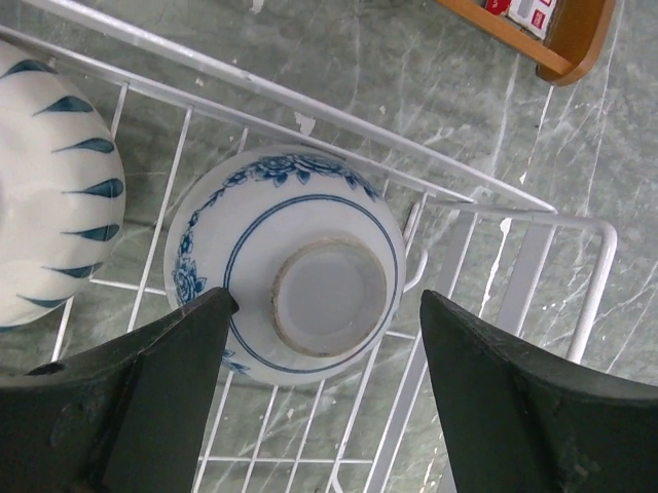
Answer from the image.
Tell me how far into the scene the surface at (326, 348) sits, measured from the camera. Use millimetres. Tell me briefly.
About 152 mm from the camera.
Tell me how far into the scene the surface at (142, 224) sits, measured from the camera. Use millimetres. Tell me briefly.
About 219 mm from the camera.
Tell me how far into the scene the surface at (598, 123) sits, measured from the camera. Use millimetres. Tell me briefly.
About 332 mm from the camera.
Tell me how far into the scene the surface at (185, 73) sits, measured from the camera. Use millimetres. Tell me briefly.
About 213 mm from the camera.
